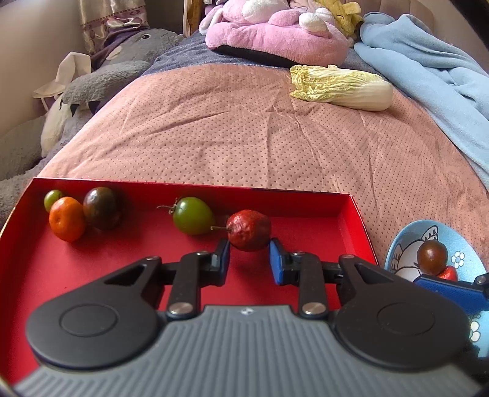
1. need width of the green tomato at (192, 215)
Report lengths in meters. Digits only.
0.032
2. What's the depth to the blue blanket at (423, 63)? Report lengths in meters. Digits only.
0.524
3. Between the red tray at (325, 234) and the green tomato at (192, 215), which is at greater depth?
red tray
